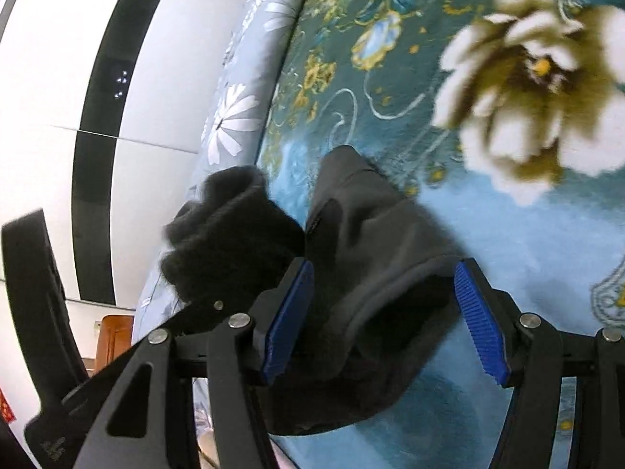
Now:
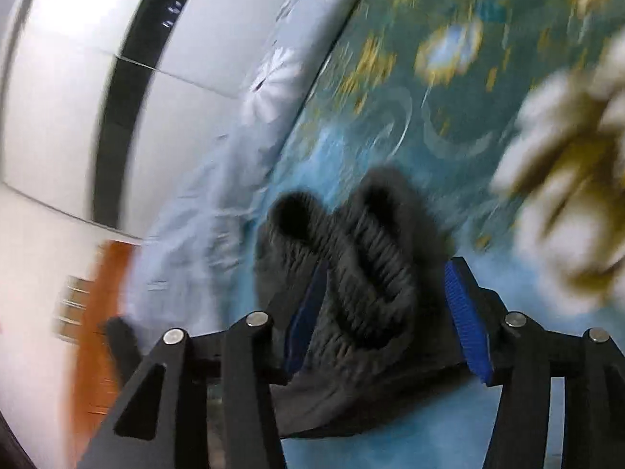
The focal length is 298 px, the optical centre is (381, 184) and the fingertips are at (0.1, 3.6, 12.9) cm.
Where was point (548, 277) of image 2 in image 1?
[501, 176]
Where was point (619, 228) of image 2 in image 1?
[545, 114]
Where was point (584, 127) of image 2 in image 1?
[492, 53]
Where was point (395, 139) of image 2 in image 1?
[347, 126]
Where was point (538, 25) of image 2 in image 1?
out of view
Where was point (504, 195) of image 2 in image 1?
[444, 132]
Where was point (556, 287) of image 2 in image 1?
[510, 182]
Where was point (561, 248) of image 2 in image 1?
[502, 150]
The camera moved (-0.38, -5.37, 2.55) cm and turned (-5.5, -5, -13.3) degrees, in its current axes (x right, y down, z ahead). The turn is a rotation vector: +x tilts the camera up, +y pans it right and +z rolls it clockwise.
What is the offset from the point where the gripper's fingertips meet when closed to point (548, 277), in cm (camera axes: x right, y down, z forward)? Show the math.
Same point in image 1: (501, 176)
Lens distortion: too large to triangulate
Depth ≈ 14.3 cm
Right of the camera ≈ 9.5 cm
Down from the camera ≈ 5.3 cm
Offset = (right, down, depth) − fingertips = (9.5, 5.3, 14.3) − (0.1, 3.6, 12.9) = (9.4, 1.7, 1.4) cm
Is that point where the fingertips would close? no
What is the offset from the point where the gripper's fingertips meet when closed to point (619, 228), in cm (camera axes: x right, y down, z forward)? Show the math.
Same point in image 1: (545, 114)
Lens distortion: too large to triangulate
Depth ≈ 11.7 cm
Right of the camera ≈ 12.5 cm
Down from the camera ≈ 2.3 cm
Offset = (right, down, depth) − fingertips = (12.5, 2.3, 11.7) − (0.1, 3.6, 12.9) = (12.4, -1.3, -1.2) cm
Is that point where the fingertips would close? no
